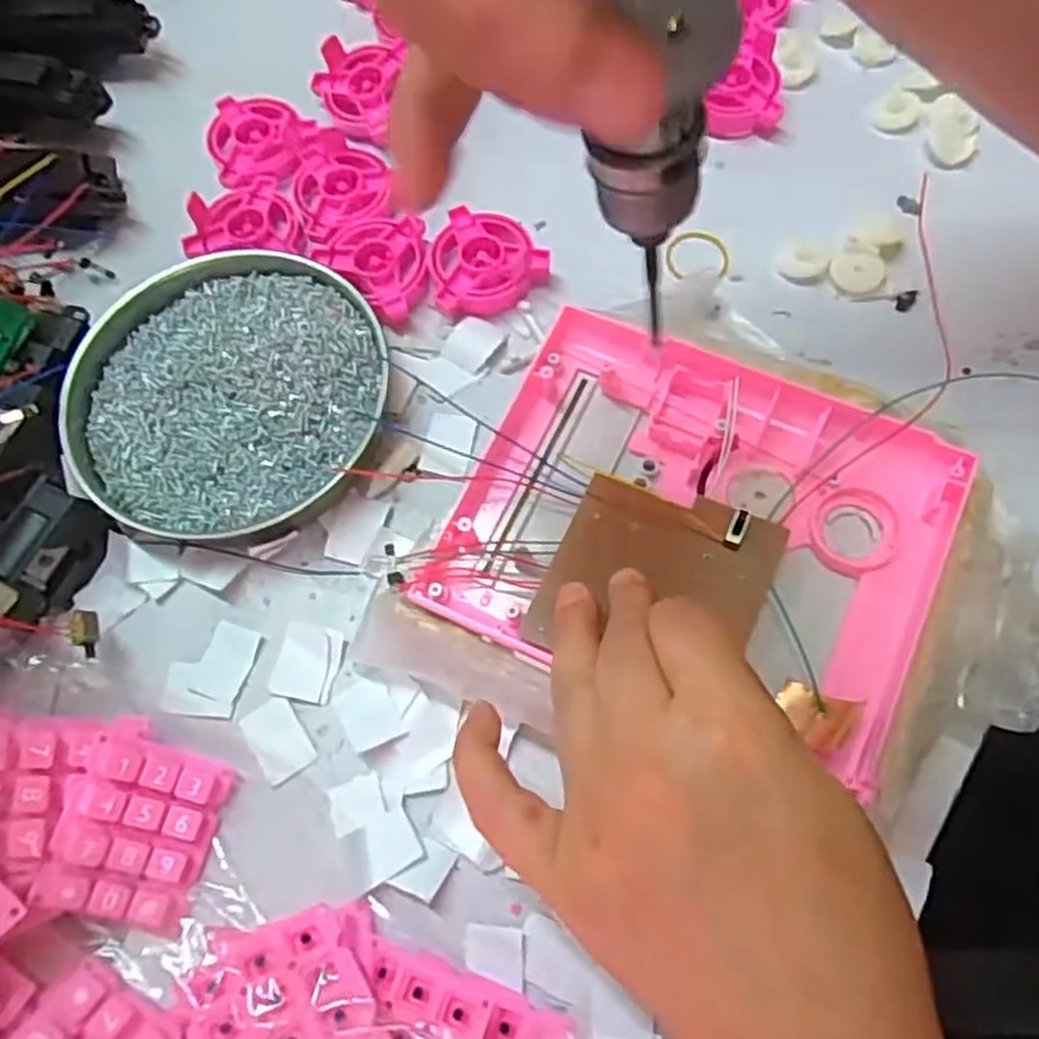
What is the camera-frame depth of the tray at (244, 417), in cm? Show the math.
Opposite edges: (59, 399), (388, 399)
Real span across the line of sight: about 14.3 cm
Span in the image = 388 - 59 = 329 px
Focal length: about 810 px
Depth = focal length * real span / span in the image = 810 * 14.3 / 329 = 35.2 cm
